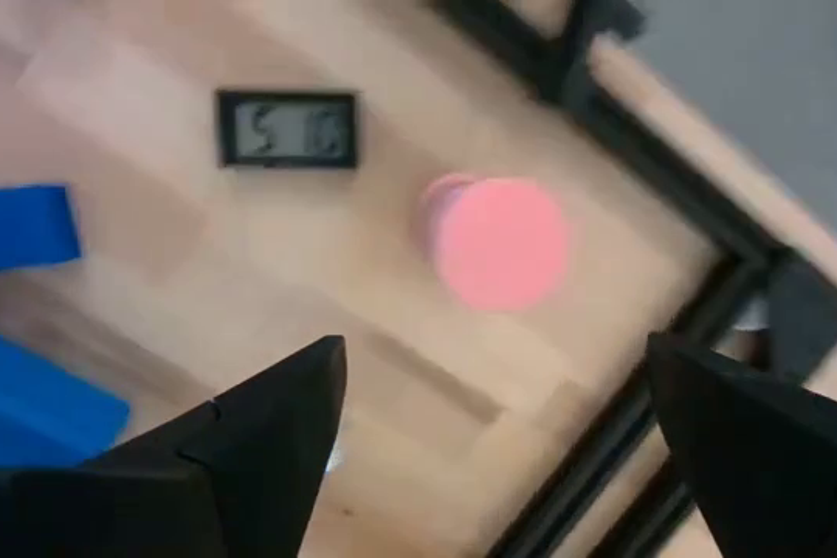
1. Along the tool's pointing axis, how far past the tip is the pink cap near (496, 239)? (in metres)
0.060
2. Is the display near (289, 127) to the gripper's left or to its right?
left
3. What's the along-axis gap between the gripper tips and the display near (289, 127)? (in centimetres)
14.1
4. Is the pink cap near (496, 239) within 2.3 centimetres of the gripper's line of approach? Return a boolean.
True
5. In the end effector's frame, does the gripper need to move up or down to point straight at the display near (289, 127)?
up
